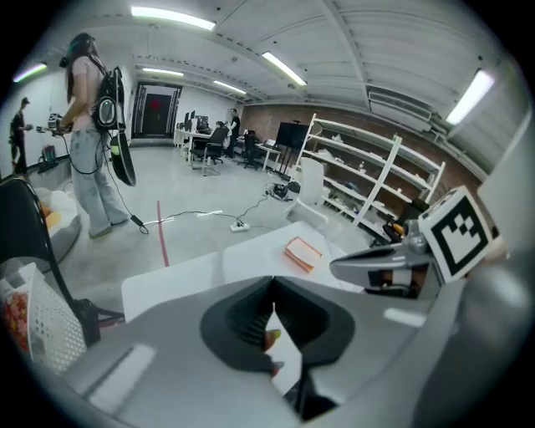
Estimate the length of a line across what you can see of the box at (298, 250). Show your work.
Actual size ~ 14.8 cm
Opposite edges: (288, 243), (316, 264)
Apparent size = sqrt((316 - 288)**2 + (264 - 243)**2) = 35 px
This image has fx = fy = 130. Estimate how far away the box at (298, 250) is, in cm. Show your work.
Distance = focal length * actual size / apparent size = 130 * 14.8 / 35 = 55.0 cm
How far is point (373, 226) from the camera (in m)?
2.226
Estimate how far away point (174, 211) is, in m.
1.167
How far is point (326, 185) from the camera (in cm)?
311.4
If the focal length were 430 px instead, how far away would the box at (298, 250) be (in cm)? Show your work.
Distance = focal length * actual size / apparent size = 430 * 14.8 / 35 = 181.8 cm
